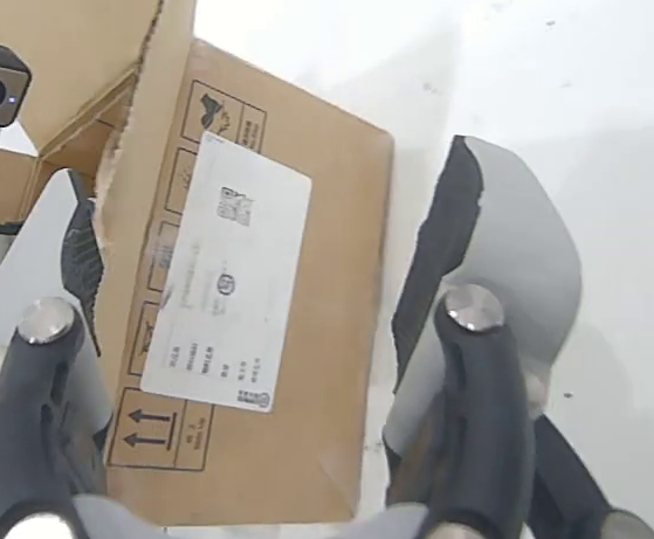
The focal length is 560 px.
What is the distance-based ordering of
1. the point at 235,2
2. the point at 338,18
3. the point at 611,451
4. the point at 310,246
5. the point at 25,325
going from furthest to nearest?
the point at 235,2 > the point at 338,18 > the point at 310,246 > the point at 611,451 > the point at 25,325

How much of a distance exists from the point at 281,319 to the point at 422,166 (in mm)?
125

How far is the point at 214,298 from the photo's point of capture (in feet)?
0.888

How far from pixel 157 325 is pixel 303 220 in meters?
0.098

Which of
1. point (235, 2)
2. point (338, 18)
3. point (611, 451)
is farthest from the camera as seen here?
point (235, 2)

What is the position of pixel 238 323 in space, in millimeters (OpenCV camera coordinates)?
(-46, 26, 279)

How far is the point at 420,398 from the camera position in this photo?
0.088 meters

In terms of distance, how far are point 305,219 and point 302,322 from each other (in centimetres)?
5.5

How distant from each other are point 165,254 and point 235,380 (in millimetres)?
71

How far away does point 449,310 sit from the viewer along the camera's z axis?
87mm

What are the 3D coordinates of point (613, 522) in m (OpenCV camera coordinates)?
(0.037, 0.033, 0.081)

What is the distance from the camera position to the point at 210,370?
0.269 m

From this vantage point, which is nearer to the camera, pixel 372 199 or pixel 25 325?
pixel 25 325

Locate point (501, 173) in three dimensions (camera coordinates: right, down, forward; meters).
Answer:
(0.030, -0.017, 0.101)

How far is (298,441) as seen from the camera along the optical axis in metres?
0.300

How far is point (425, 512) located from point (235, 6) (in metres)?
0.607

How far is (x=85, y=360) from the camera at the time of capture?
8.5 centimetres

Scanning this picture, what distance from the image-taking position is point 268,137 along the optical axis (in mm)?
291

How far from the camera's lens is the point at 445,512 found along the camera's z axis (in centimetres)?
6.8

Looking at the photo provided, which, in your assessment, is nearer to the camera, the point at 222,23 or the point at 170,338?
the point at 170,338

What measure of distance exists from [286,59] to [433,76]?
181 millimetres

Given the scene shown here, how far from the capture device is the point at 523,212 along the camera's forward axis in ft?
0.313
